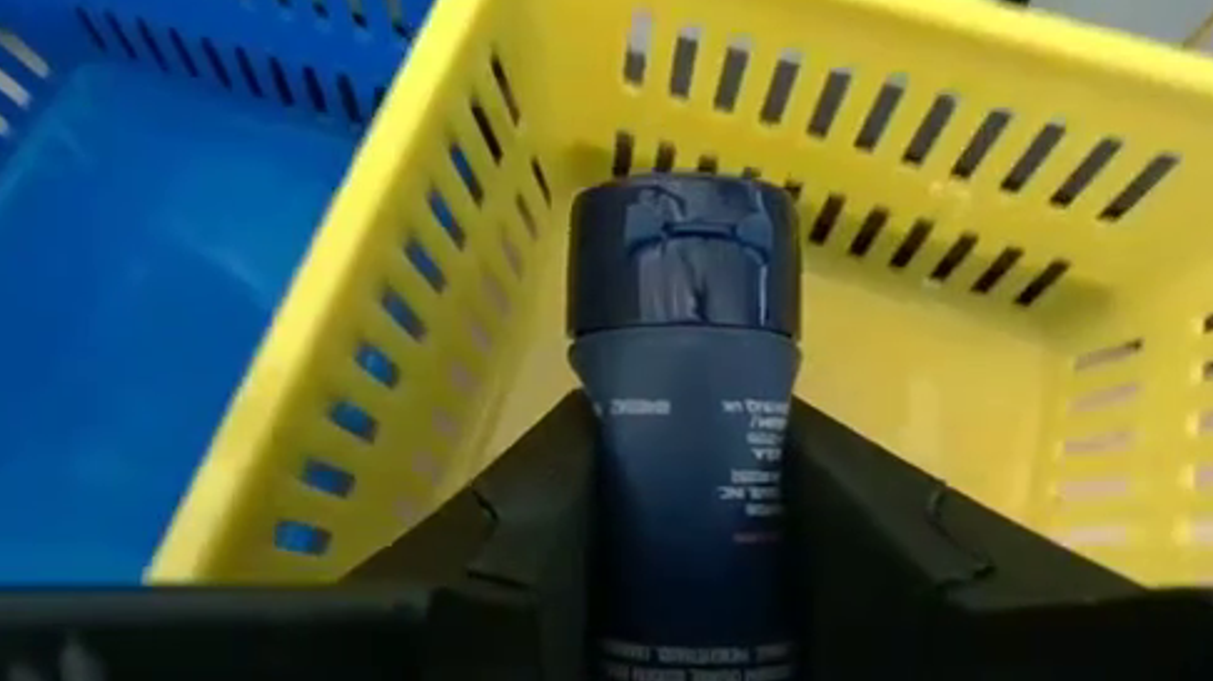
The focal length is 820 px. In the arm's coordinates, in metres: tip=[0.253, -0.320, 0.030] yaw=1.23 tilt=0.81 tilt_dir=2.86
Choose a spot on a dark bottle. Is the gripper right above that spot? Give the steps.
Dark bottle: pixel (685, 427)
Spot straight below the gripper: (676, 422)
Offset right in the image ~ 0.000 m
Offset up in the image ~ -0.006 m
Image right, in the arm's axes = (cos(yaw), sin(yaw)) = (cos(1.23), sin(1.23)) = (0.334, 0.942)
Image up, in the arm's axes = (-sin(yaw), cos(yaw)) = (-0.942, 0.334)
Move = offset right * image right + offset up * image up = 0.000 * (0.334, 0.942) + (-0.006) * (-0.942, 0.334) = (0.006, -0.002) m
New position = tip + move = (0.253, -0.320) + (0.006, -0.002) = (0.259, -0.322) m
Length of the move = sqrt(0.006**2 + (-0.002)**2) = 0.006 m
Lined up (within 0.02 m)? 0.006 < 0.02, so yes
